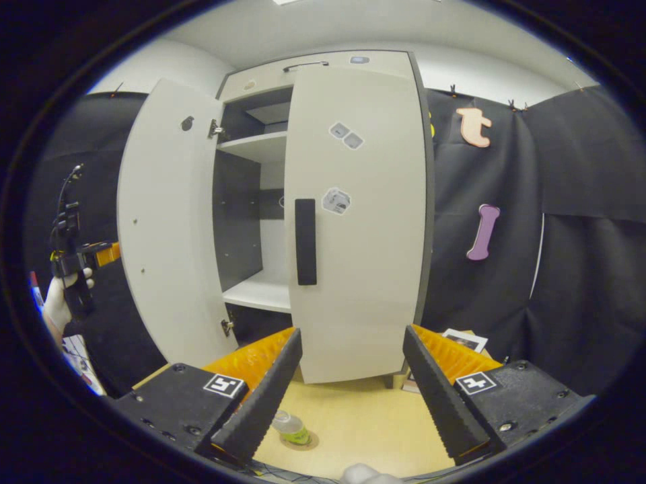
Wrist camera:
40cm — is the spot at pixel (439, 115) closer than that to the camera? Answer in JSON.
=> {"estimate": false}
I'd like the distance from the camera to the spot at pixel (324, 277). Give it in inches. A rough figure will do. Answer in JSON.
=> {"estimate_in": 15}
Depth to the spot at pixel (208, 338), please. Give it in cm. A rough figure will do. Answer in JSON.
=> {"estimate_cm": 43}
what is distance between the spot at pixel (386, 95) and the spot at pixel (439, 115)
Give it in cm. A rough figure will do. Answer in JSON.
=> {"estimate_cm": 70}
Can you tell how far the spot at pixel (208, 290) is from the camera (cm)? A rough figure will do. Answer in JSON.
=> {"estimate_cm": 46}
